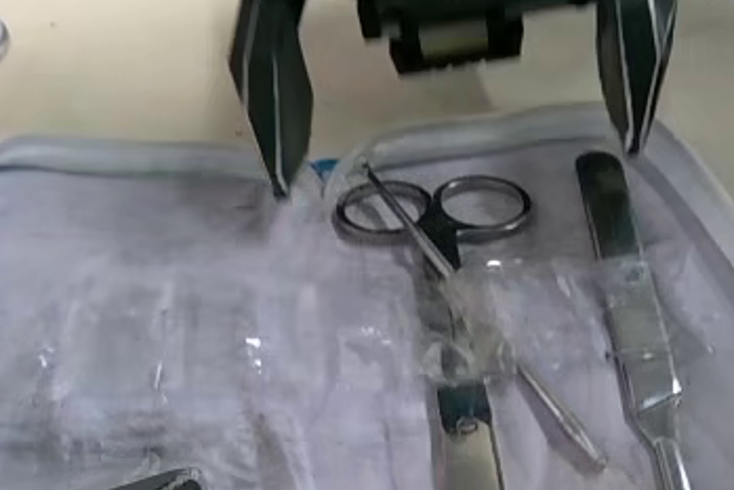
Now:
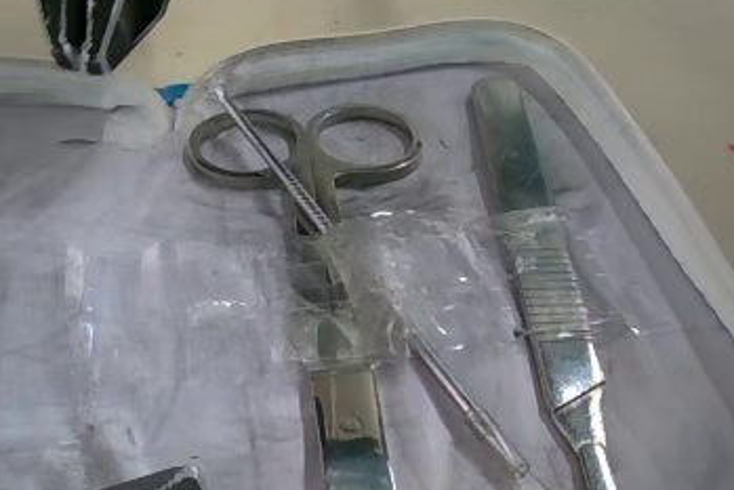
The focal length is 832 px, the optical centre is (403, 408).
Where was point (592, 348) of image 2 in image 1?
[672, 365]
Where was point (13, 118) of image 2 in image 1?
[198, 190]
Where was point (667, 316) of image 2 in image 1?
out of view
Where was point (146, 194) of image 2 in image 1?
[302, 247]
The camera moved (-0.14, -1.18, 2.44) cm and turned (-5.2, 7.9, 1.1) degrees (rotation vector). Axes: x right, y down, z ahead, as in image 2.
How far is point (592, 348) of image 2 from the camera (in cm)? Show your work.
In image 1: (672, 365)
Lens distortion: small
Corrected for the turn = (672, 365) rotated by (5.2, -7.9, -1.1) degrees = (550, 287)
Shift in y = 287 - 348 = -61 px
Pixels from centre = 287 - 408 = -121 px
Depth = (focal length * move down - pixels from centre * move ahead) / shift = (832 * (-1.18) - (-121) * 2.44) / (-61) = (-981.76 - (-295.24)) / (-61) = -686.52 / (-61) = 11.3 cm
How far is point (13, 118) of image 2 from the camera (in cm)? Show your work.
In image 1: (198, 190)
Lens distortion: small
Corrected for the turn = (198, 190) rotated by (5.2, -7.9, -1.1) degrees = (58, 100)
Shift in x = 58 - 13 = 45 px
Pixels from centre = 58 - 403 = -345 px
Depth = (focal length * move right - pixels from centre * move ahead) / shift = (832 * (-0.14) - (-345) * 2.44) / 45 = (-116.48 - (-841.8)) / 45 = 725.32 / 45 = 16.1 cm
